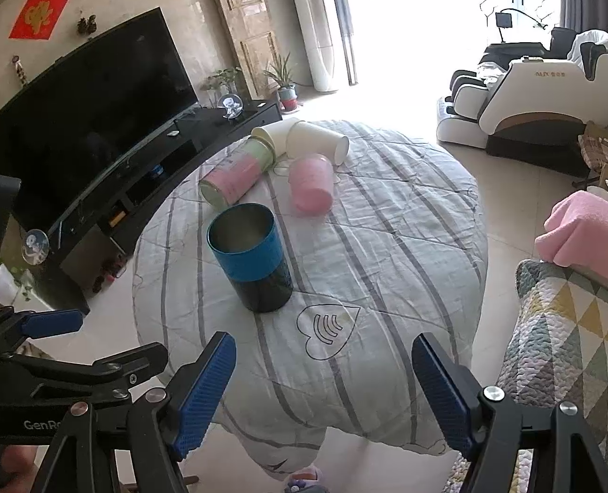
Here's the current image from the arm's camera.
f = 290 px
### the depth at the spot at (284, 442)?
approximately 0.30 metres

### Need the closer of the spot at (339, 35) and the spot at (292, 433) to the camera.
the spot at (292, 433)

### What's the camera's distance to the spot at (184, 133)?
approximately 1.69 metres

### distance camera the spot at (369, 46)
approximately 2.49 metres

